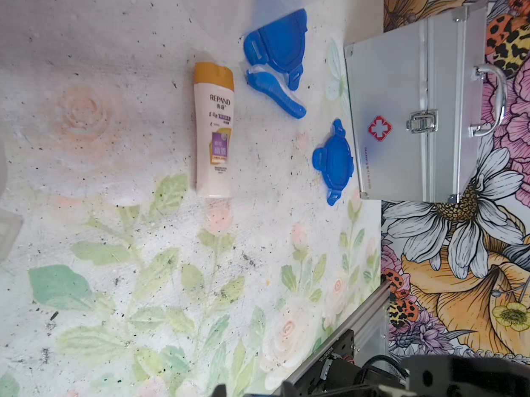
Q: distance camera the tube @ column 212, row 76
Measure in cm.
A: Roughly 27.2 centimeters
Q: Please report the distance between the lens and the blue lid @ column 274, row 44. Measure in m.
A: Roughly 0.342 meters
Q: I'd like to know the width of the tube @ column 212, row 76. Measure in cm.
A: Roughly 3.4 centimeters
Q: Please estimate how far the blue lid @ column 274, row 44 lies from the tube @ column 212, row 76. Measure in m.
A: Roughly 0.120 meters
